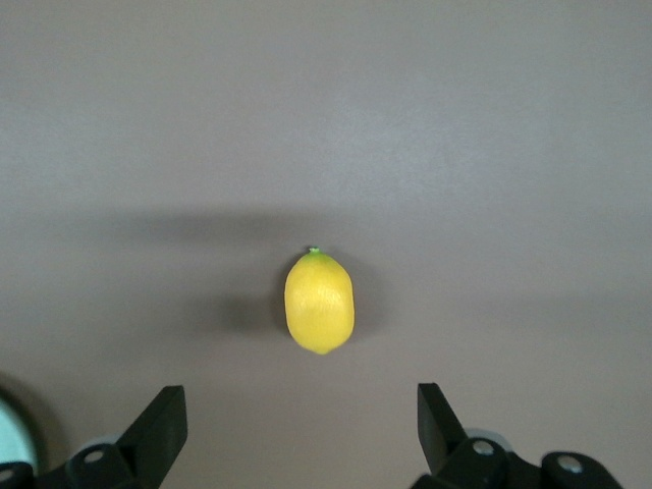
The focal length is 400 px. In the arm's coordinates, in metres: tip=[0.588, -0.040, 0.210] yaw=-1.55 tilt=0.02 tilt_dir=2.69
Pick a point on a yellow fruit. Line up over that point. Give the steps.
Yellow fruit: pixel (320, 313)
Spot straight below the gripper: (315, 294)
Gap right in the image ≈ 0.004 m
Gap up in the image ≈ -0.014 m
Image right, in the arm's axes = (cos(yaw), sin(yaw)) = (cos(-1.55), sin(-1.55)) = (0.021, -1.000)
Image up, in the arm's axes = (-sin(yaw), cos(yaw)) = (1.000, 0.021)
Move = gap right × image right + gap up × image up = 0.004 × (0.021, -1.000) + (-0.014) × (1.000, 0.021) = (-0.014, -0.004) m
Goal = tip + move = (0.588, -0.040) + (-0.014, -0.004) = (0.574, -0.044) m
Length of the move = √((-0.014)² + (-0.004)²) = 0.015 m
Lined up already (within 0.02 m)? 0.015 < 0.02, so yes
